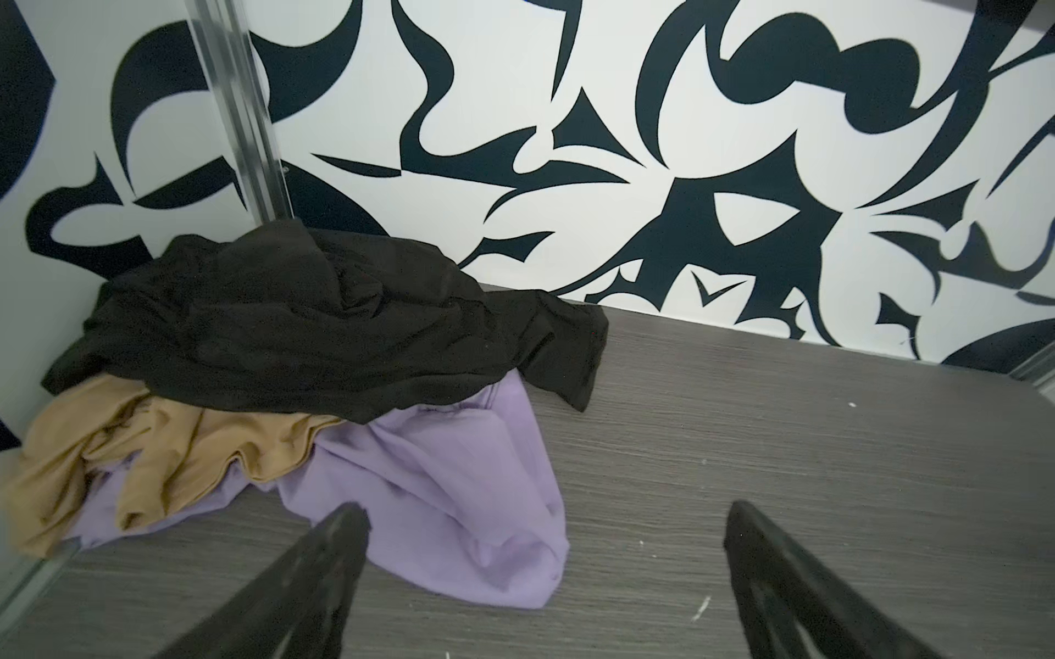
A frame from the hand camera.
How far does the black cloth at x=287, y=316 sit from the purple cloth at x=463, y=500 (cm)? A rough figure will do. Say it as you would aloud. Nineteen centimetres
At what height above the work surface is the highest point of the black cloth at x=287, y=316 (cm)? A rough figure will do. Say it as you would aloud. Eleven centimetres
